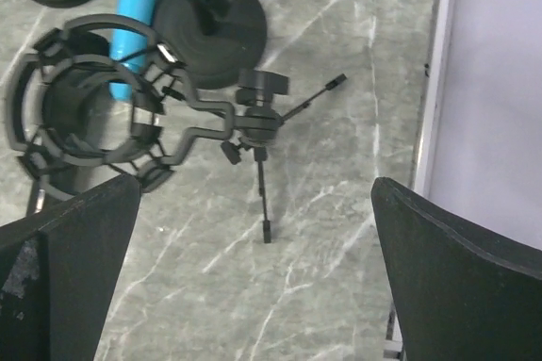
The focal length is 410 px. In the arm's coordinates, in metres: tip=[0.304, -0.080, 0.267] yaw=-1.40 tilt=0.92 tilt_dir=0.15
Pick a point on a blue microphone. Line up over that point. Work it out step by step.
Blue microphone: pixel (139, 7)
Spot straight below the gripper: (257, 166)
Error right in the image ~ -0.112 m
Error up in the image ~ 0.149 m
Image right, in the arm's axes = (cos(yaw), sin(yaw)) = (cos(-1.40), sin(-1.40)) = (0.170, -0.985)
Image up, in the arm's axes = (-sin(yaw), cos(yaw)) = (0.985, 0.170)
Move = error right * image right + error up * image up = -0.112 * (0.170, -0.985) + 0.149 * (0.985, 0.170) = (0.128, 0.136) m
New position = tip + move = (0.304, -0.080) + (0.128, 0.136) = (0.432, 0.056) m
Length of the move = sqrt(0.128**2 + 0.136**2) = 0.187 m
Lined up already (within 0.02 m)? 0.187 >= 0.02, so no
